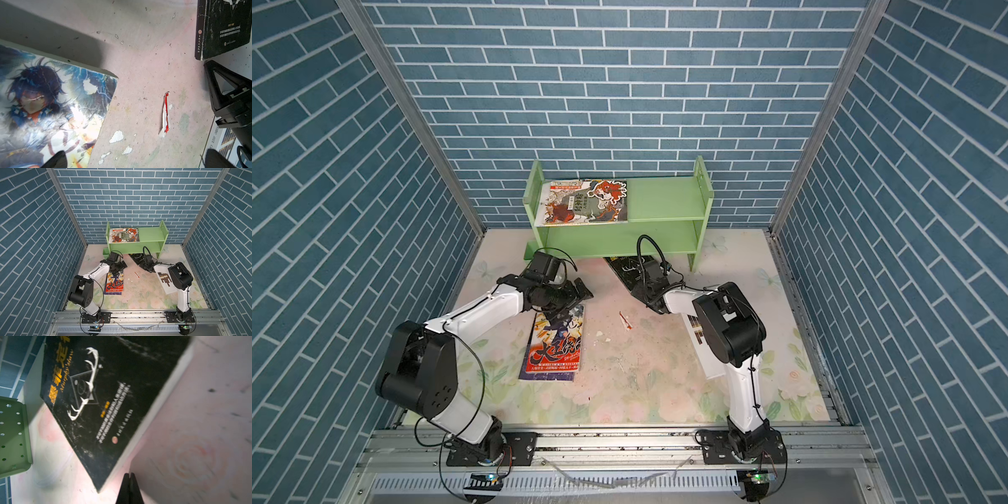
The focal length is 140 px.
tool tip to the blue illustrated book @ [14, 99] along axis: 0.021 meters.
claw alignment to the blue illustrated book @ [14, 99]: Left: 0.083 meters and up: 0.029 meters.
